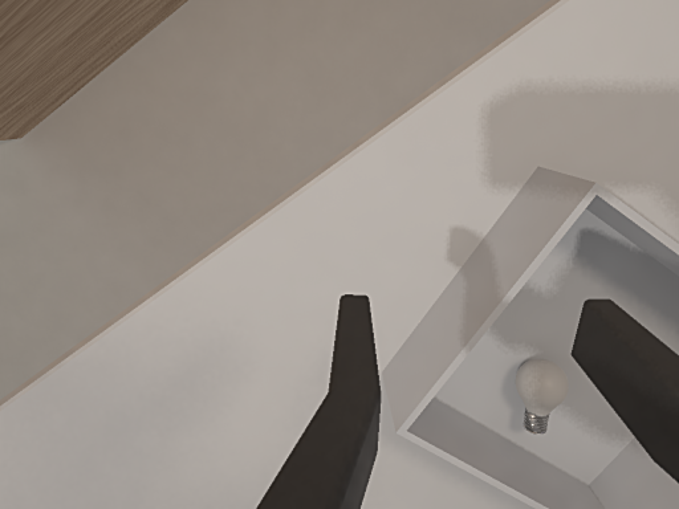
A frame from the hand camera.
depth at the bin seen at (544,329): 0.25 m
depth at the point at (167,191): 1.15 m
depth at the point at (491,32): 1.08 m
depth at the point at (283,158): 1.14 m
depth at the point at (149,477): 0.27 m
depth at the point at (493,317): 0.20 m
